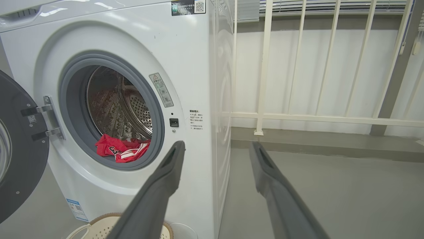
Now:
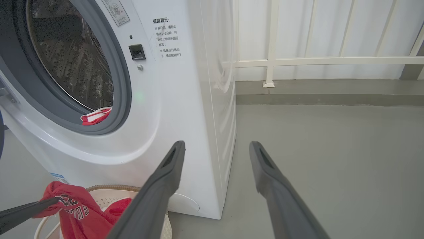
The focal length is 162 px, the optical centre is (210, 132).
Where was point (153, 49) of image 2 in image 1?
[186, 124]
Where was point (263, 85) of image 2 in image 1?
[254, 133]
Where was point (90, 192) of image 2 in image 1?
[104, 218]
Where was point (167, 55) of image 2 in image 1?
[194, 128]
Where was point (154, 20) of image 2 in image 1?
[190, 110]
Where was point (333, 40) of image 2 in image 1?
[310, 102]
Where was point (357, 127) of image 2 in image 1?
[332, 175]
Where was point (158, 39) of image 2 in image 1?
[190, 119]
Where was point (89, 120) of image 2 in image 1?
[121, 157]
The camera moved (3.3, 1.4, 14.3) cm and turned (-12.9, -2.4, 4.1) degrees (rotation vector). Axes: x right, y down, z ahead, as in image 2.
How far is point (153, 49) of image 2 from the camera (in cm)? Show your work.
In image 1: (186, 124)
Lens distortion: small
With the camera's turn undone = (186, 124) rotated by (12.9, 2.4, -4.1) degrees = (190, 88)
Disparity in y = 88 - 49 = 39 px
Pixels from centre = 88 - 132 = -44 px
Depth = (focal length · move down - pixels from centre · move ahead) / disparity = (162 · 1.4 - (-44) · 14.3) / 39 = (226.8 - (-629.2)) / 39 = 856 / 39 = 21.9 cm
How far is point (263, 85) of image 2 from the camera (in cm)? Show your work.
In image 1: (254, 133)
Lens distortion: small
With the camera's turn undone = (254, 133) rotated by (12.9, 2.4, -4.1) degrees = (261, 92)
Disparity in y = 92 - 85 = 7 px, too small to triangulate
Depth by eye ≈ 113.5 cm
